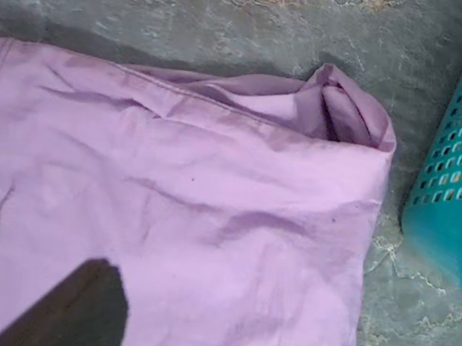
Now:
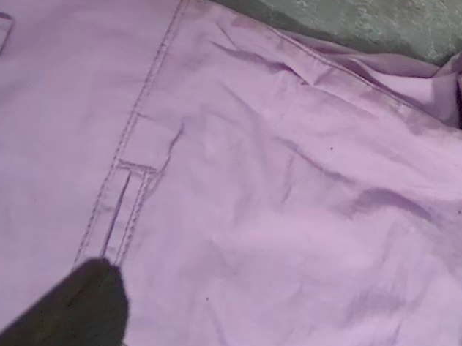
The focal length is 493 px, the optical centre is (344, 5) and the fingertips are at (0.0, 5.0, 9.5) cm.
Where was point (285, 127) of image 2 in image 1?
[138, 165]
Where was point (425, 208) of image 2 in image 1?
[298, 222]
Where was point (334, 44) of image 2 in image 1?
[190, 73]
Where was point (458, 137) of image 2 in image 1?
[321, 147]
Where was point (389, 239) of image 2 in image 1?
[262, 261]
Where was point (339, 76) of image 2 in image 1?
[194, 104]
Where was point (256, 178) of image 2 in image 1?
[107, 224]
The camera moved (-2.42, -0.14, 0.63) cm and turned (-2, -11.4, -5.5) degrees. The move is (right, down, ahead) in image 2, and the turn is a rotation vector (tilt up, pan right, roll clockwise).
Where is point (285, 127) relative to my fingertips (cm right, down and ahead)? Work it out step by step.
Same point in image 1: (138, 165)
Lens distortion: small
Corrected for the turn = (138, 165) rotated by (2, 11.4, 5.5) degrees = (235, 123)
Shift in x = 235 - 285 = -50 px
Pixels from centre = 235 - 344 = -109 px
Depth = (focal length · move right - pixels from centre · move ahead) / shift = (493 · (-2.42) - (-109) · 0.63) / (-50) = (-1193.06 - (-68.67)) / (-50) = -1124.39 / (-50) = 22.5 cm
Right of the camera ≈ -2.7 cm
Down from the camera ≈ 5.2 cm
Offset = (right, down, depth) - fingertips = (-2.7, 5.2, 22.5) - (0.0, 5.0, 9.5) = (-2.7, 0.2, 13.0) cm
Between the fingers? no
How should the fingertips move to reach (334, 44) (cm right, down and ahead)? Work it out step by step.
Same point in image 1: (190, 73)
Lens distortion: small
Corrected for the turn = (190, 73) rotated by (2, 11.4, 5.5) degrees = (288, 43)
Shift in x = 288 - 334 = -46 px
Pixels from centre = 288 - 344 = -56 px
Depth = (focal length · move right - pixels from centre · move ahead) / shift = (493 · (-2.42) - (-56) · 0.63) / (-46) = (-1193.06 - (-35.28)) / (-46) = -1157.78 / (-46) = 25.2 cm
Right of the camera = (x - centre x) · depth / focal length = (334 - 344) · 25.2 / 493 = -0.5 cm
Down from the camera = (y - centre y) · depth / focal length = (44 - 5) · 25.2 / 493 = 2.0 cm
Offset = (right, down, depth) - fingertips = (-0.5, 2.0, 25.2) - (0.0, 5.0, 9.5) = (-0.5, -3.0, 15.7) cm
Between the fingers? no
